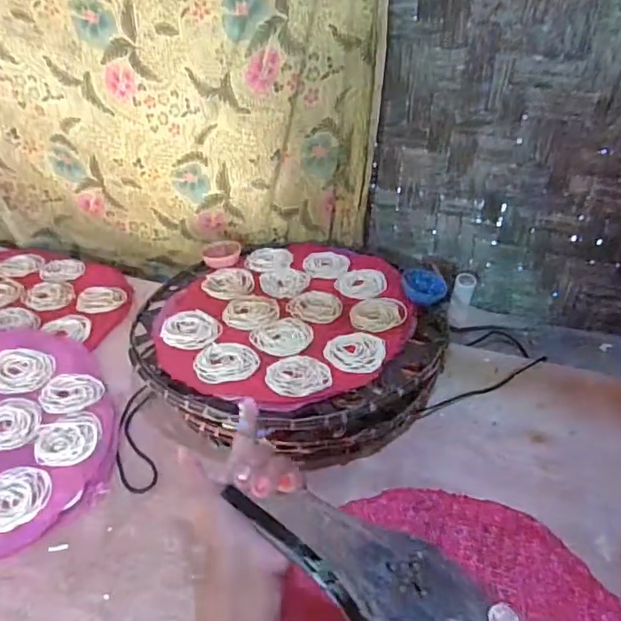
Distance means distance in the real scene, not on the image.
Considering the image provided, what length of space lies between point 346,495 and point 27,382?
44.9 centimetres

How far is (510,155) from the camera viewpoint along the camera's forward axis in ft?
2.649

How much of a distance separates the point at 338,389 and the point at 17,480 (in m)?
0.374

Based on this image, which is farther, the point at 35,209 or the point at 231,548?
the point at 35,209

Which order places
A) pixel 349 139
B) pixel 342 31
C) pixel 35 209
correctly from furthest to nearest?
pixel 35 209
pixel 349 139
pixel 342 31

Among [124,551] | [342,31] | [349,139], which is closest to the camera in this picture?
[124,551]

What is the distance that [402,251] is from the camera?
3.148 feet

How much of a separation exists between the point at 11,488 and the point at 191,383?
0.226 meters

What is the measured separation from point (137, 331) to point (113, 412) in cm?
10.8

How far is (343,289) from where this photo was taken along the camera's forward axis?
0.782 meters

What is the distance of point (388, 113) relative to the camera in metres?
0.827

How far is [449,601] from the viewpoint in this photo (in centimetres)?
34.5

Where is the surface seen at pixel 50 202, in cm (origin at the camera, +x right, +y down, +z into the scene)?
(-48.8, -20.2, 101.6)

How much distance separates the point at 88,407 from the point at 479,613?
20.95 inches

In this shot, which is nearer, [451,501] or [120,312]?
[451,501]

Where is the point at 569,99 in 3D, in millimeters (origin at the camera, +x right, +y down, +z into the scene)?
(352, -286, 735)

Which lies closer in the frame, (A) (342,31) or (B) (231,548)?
(B) (231,548)

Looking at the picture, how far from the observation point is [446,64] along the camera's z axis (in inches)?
29.69

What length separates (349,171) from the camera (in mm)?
843

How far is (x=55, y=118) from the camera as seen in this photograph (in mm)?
864

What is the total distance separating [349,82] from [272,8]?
0.140 metres

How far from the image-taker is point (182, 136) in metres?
0.808

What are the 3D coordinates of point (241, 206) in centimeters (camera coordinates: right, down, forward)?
(-11.0, -16.7, 87.0)
